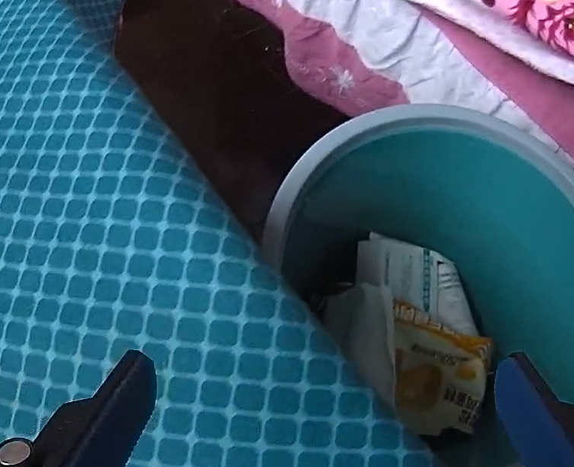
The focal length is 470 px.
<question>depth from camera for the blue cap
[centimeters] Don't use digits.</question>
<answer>no blue cap visible</answer>
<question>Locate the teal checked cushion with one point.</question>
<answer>(68, 235)</answer>
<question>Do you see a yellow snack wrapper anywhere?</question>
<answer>yep</answer>
